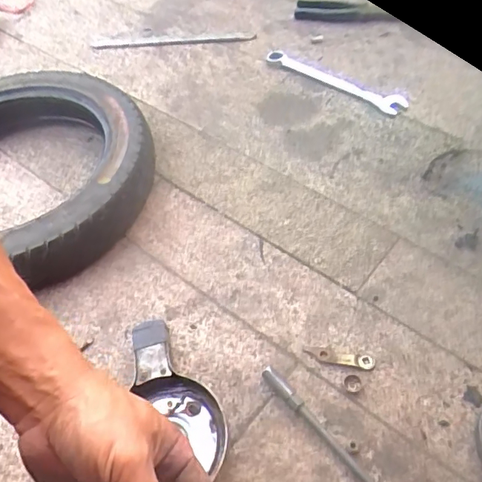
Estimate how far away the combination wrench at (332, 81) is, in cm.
80.9
